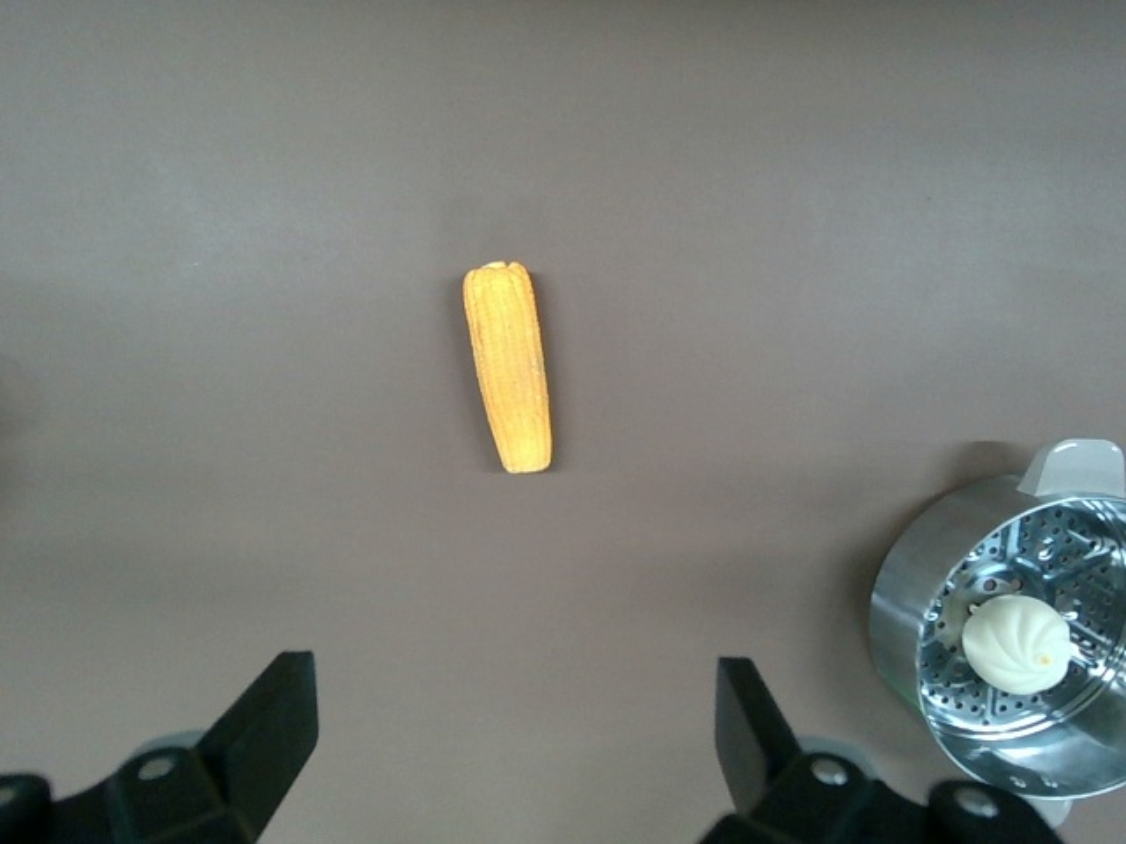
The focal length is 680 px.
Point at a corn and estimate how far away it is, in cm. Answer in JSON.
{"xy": [502, 317], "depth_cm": 47.6}
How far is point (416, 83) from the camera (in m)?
0.49
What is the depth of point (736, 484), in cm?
54.9
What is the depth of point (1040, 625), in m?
0.53
